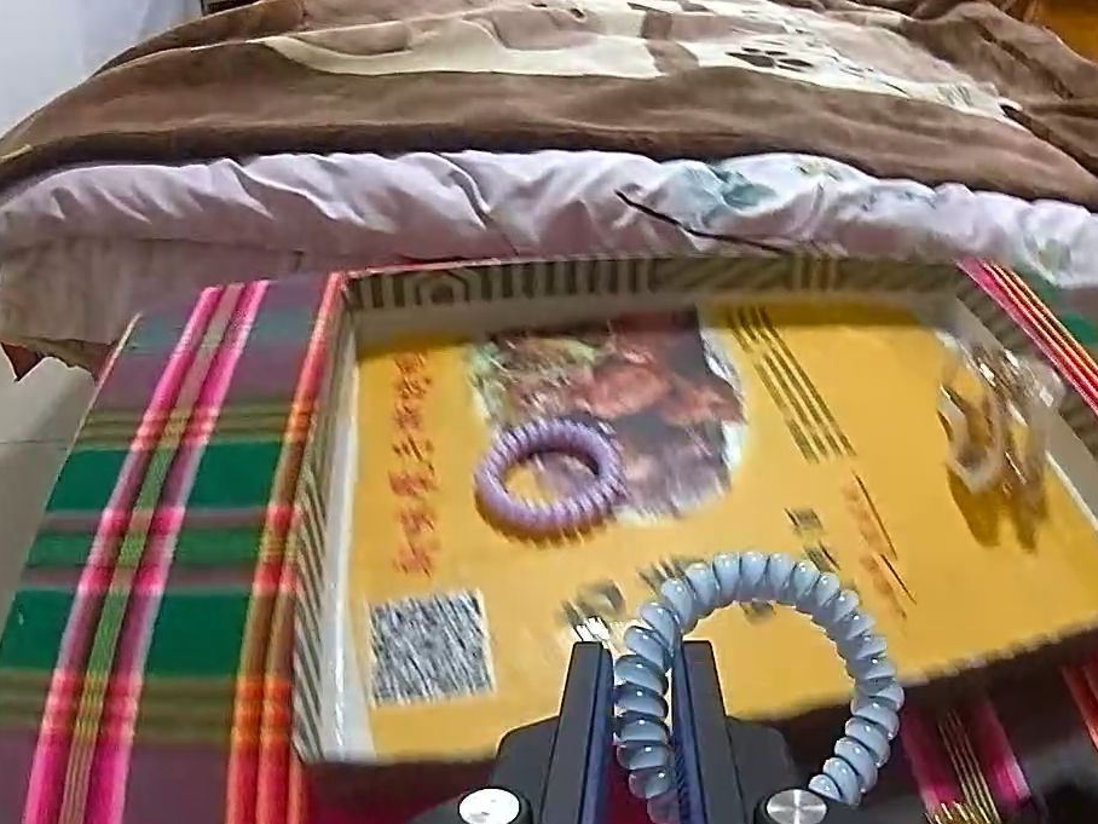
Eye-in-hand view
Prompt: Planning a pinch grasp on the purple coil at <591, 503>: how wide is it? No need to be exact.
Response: 5cm.

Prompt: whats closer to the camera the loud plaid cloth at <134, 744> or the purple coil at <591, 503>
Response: The loud plaid cloth.

